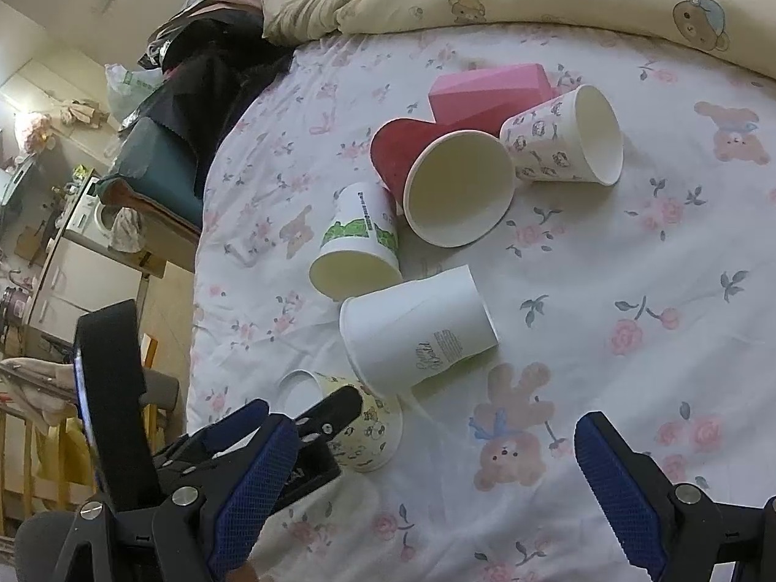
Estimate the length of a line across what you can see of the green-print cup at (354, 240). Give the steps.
Physical span ≈ 5.5 cm
Endpoints: (321, 244), (396, 236)
Apparent span = √((396 - 321)² + (244 - 236)²) = 75 px
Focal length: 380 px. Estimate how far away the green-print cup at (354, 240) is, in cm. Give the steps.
Distance from the camera = focal length × physical span / apparent span = 380 × 5.5 / 75 = 27.9 cm
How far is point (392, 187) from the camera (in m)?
0.28
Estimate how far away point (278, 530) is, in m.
0.26
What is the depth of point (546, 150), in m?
0.22
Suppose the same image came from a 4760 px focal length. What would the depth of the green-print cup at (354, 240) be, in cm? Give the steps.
Distance from the camera = focal length × physical span / apparent span = 4760 × 5.5 / 75 = 349.1 cm
